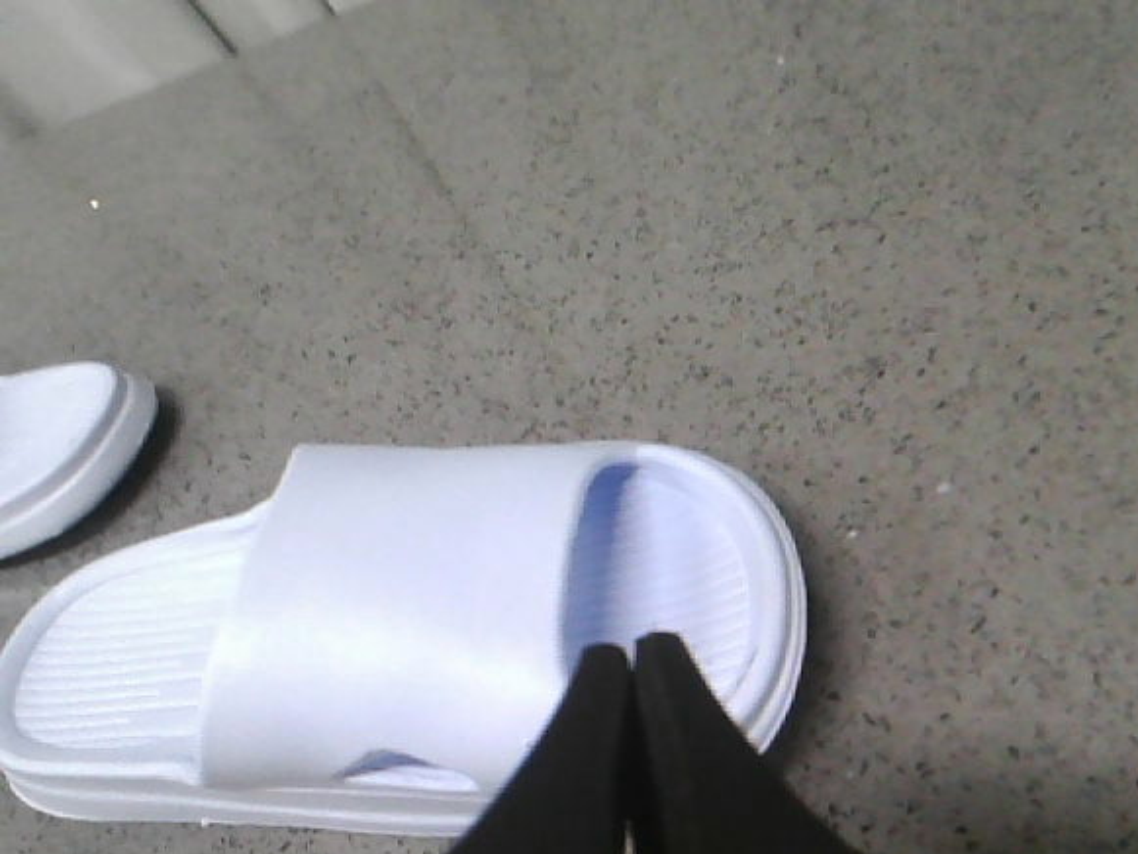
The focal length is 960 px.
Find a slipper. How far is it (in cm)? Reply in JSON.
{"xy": [345, 655], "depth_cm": 20.6}
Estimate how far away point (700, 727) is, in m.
0.090
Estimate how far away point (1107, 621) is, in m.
0.200
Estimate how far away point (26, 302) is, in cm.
48.8
